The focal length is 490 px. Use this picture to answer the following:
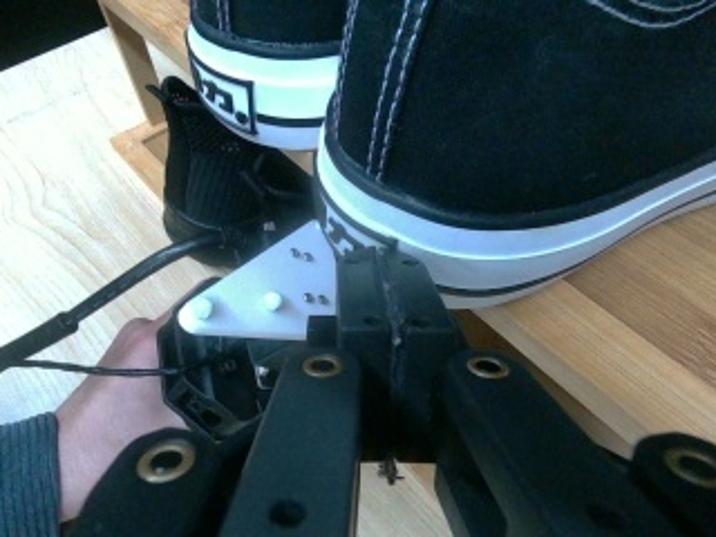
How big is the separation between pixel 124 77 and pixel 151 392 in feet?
1.22

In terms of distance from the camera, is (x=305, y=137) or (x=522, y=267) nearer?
(x=522, y=267)

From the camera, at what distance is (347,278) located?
0.313 feet

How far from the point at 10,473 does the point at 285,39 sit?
210 mm

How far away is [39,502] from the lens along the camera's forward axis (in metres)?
0.20

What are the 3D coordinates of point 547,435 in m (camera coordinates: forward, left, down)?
(0.061, -0.023, 0.020)

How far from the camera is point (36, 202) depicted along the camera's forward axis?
0.38 meters

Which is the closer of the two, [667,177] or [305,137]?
[667,177]

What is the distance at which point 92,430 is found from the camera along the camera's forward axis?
215 mm

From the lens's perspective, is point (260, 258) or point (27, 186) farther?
point (27, 186)

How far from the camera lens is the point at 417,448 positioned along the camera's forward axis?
8.4 cm

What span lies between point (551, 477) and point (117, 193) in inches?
15.87

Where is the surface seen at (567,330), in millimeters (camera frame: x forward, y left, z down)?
(122, -51, 15)

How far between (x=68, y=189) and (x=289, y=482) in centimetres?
41.4

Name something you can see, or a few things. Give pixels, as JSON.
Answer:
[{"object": "sneaker", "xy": [571, 135]}]

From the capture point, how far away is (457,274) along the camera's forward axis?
0.10 m

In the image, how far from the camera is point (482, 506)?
0.07m

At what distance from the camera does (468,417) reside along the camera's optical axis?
0.07m
